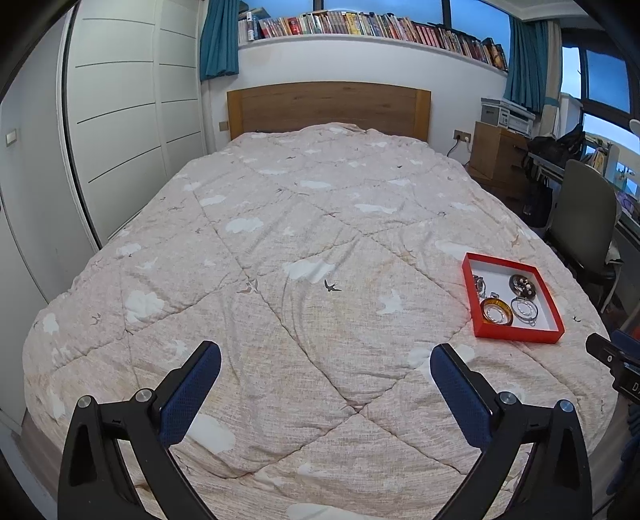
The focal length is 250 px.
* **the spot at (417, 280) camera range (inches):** 18.0
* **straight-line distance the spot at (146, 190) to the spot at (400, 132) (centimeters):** 180.3
